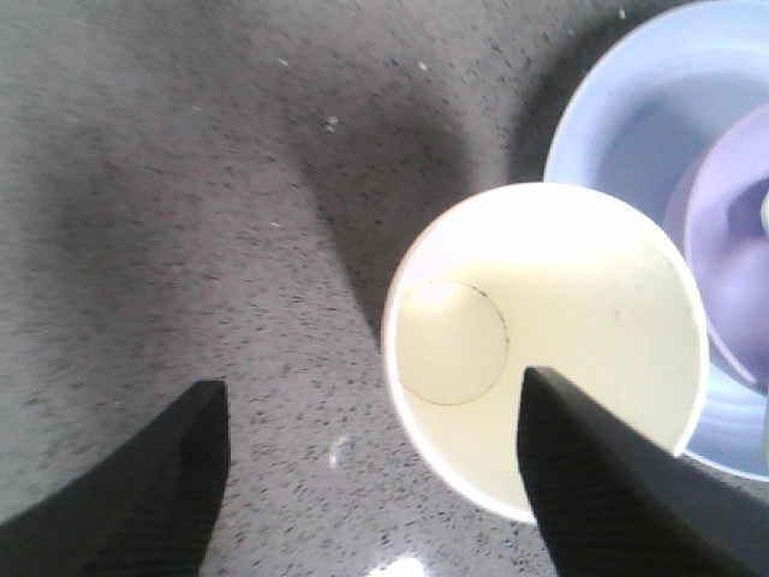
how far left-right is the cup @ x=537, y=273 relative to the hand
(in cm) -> 6.1 to the right
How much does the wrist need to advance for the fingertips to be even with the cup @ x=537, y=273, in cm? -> 9.6
